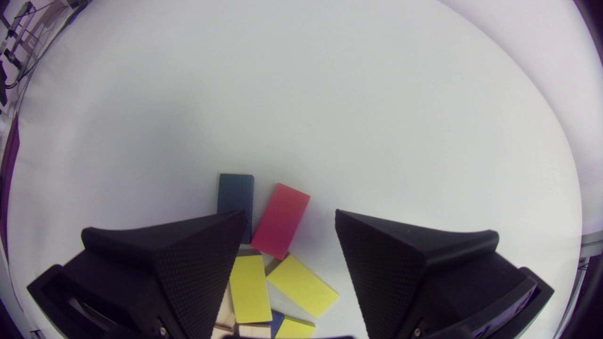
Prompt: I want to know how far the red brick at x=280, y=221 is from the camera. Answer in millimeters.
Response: The camera is 122 mm from the red brick at x=280, y=221.

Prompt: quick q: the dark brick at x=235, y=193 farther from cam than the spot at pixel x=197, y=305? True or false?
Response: true

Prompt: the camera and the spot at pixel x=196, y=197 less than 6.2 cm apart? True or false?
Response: false

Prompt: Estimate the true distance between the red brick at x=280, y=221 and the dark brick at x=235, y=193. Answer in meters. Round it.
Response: approx 0.03 m

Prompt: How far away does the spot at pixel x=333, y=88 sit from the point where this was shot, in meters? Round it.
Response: It's 0.15 m away.

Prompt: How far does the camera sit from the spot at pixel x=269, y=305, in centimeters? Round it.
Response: The spot at pixel x=269, y=305 sits about 10 cm away.

